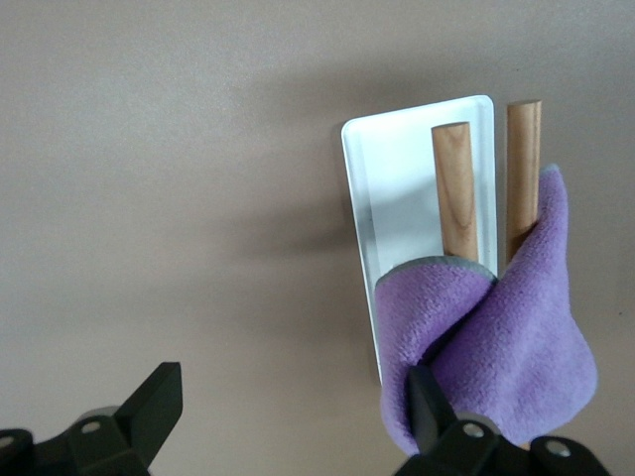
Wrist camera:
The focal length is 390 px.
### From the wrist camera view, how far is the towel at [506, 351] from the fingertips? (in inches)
Roughly 3.5in.

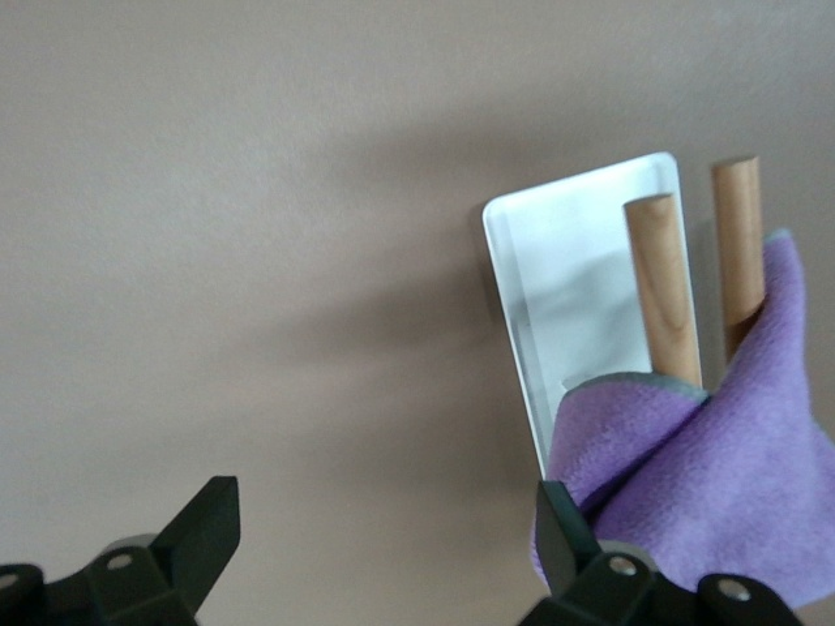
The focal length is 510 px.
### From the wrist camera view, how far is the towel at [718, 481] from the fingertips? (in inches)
Roughly 4.0in.

